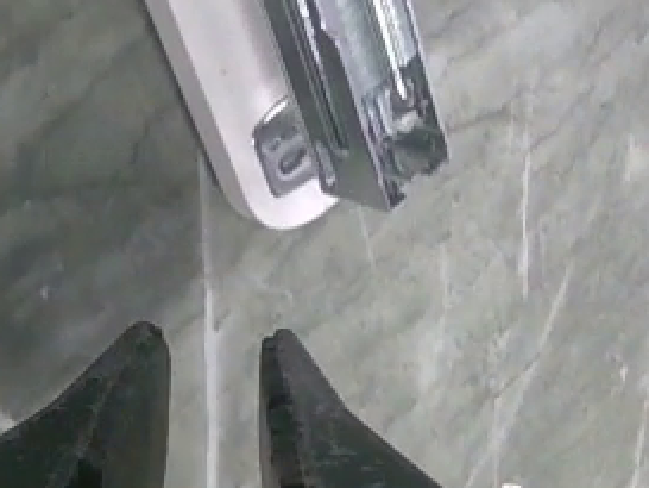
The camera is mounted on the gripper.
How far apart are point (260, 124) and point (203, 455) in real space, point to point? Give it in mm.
61 mm
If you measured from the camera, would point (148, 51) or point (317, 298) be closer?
point (148, 51)
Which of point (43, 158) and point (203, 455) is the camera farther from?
point (203, 455)
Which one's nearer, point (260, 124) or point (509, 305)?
point (260, 124)
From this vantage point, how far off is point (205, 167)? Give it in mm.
165 mm
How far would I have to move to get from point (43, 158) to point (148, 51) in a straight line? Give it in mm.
23 mm
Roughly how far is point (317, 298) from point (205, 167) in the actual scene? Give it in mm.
35 mm
